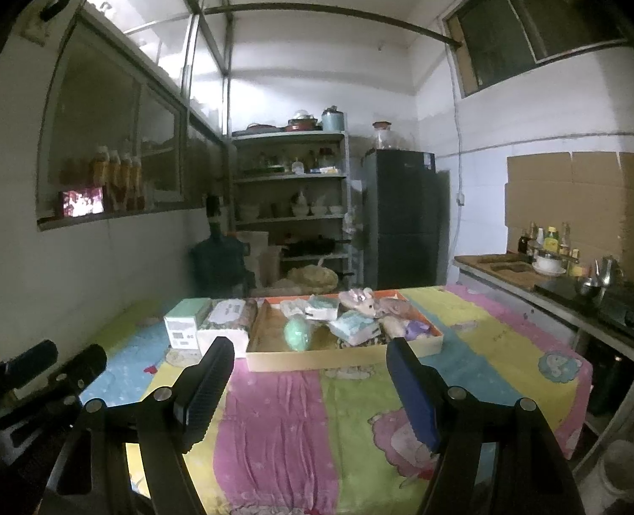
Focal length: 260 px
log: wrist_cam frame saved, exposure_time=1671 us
1. The point at pixel (227, 316) — depth?
Looks like 0.403 metres.
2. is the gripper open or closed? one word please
open
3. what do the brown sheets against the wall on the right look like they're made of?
they look like cardboard.
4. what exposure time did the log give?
1671 us
5. From where this photo was taken, how far away is the shallow cardboard tray at pixel (318, 359)?
Roughly 0.343 metres from the viewpoint.
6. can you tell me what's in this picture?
it's a kitchen with a colourful covered table holding a shallow box of small items, with shelves, a dark fridge and a counter behind it, and black gripper fingers in front.
